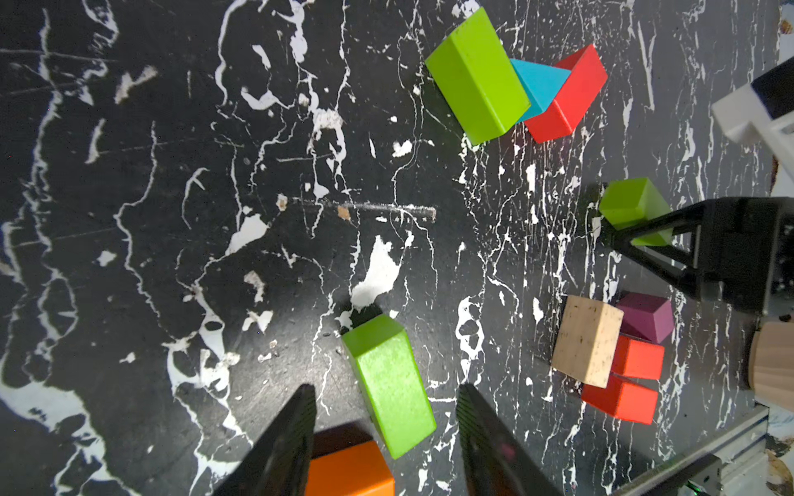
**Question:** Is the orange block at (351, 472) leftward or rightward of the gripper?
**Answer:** I'm going with left.

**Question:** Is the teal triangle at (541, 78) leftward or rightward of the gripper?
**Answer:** I'm going with right.

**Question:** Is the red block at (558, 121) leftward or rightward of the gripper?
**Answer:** I'm going with right.

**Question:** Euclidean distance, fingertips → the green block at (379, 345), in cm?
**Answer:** The gap is 4.3 cm.

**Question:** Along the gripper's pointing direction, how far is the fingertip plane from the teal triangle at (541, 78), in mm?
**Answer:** About 135 mm, forward only.

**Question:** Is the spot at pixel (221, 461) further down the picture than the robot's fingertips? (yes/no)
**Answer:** Yes.

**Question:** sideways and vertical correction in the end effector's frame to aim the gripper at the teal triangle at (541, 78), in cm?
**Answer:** Move 9.6 cm right and 9.6 cm up.

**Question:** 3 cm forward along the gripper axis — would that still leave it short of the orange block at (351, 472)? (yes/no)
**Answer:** no

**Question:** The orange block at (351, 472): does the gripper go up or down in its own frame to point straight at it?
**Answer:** Go down.

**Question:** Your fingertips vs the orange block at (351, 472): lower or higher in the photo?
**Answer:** The fingertips are higher in the photo.

